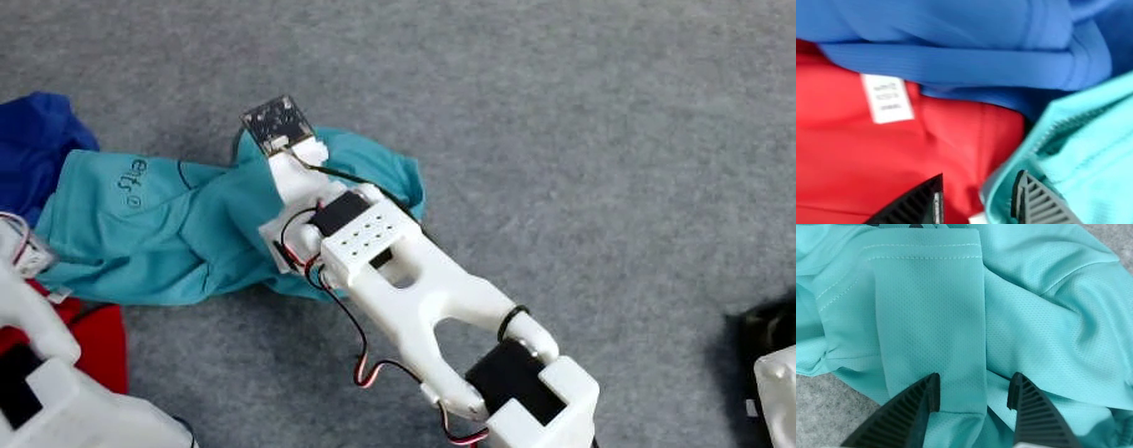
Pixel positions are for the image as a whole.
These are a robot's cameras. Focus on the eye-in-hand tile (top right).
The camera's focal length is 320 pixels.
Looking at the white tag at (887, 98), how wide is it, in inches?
About 0.5 inches.
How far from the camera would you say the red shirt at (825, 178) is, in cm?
About 12.4 centimeters.
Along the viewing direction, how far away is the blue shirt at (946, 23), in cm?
About 9.7 centimeters.
